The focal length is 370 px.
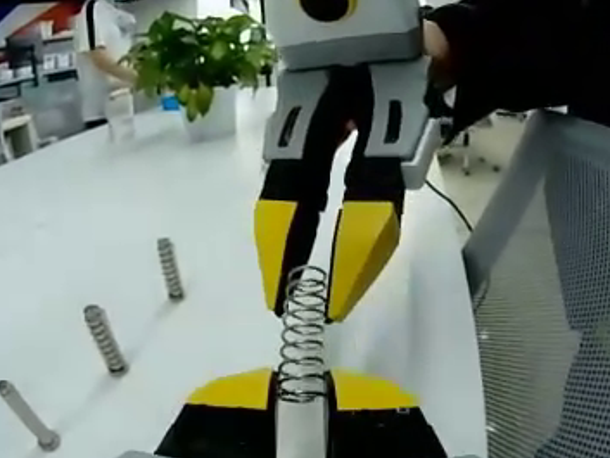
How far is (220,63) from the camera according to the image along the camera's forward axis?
0.74 metres

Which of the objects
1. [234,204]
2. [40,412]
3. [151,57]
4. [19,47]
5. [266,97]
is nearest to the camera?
[40,412]

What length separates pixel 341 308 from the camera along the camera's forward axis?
0.13 metres

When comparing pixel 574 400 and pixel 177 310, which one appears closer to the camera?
pixel 574 400

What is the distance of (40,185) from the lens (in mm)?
626

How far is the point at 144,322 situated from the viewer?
280 millimetres

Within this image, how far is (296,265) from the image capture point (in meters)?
0.15

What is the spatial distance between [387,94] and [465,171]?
116.86 inches

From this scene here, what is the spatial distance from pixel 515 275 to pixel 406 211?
189 millimetres

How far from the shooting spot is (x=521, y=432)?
6.95 inches

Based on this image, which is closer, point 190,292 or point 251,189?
point 190,292

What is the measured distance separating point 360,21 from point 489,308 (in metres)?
0.26

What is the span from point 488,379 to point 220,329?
8.18 inches

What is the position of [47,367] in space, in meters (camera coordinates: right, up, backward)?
(-0.201, -0.113, -0.221)

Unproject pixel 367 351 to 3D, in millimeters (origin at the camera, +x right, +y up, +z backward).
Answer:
(44, -88, -249)

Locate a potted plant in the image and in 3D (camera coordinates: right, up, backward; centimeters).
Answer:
(196,57), at (-24.6, 37.9, -72.9)

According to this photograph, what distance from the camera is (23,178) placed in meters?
0.69

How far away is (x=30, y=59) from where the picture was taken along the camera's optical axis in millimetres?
2736
